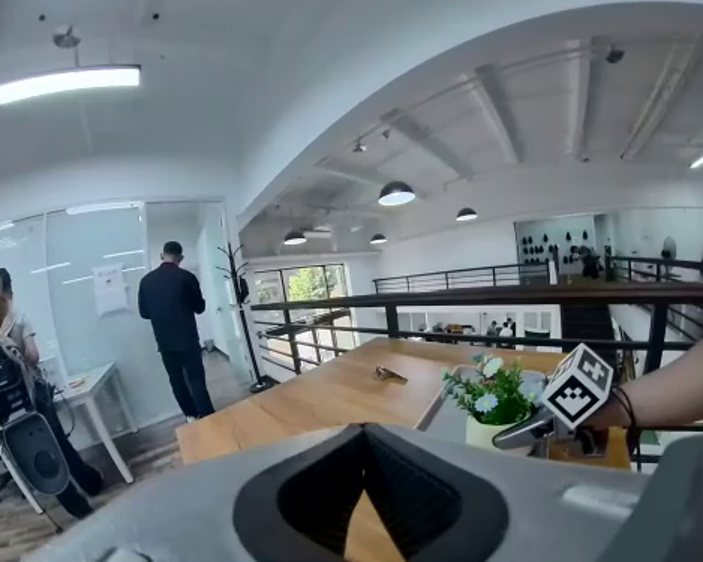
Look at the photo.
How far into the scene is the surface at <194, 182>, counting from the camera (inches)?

About 96.5 in.

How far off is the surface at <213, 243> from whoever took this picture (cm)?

Approximately 290.5 cm.

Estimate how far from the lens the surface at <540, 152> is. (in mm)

The camera is 4121 mm from the surface at <540, 152>.

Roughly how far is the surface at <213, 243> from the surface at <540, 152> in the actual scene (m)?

They're about 6.941 m apart.

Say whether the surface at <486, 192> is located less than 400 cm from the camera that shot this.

no

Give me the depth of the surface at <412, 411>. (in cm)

Looks like 51.2 cm.

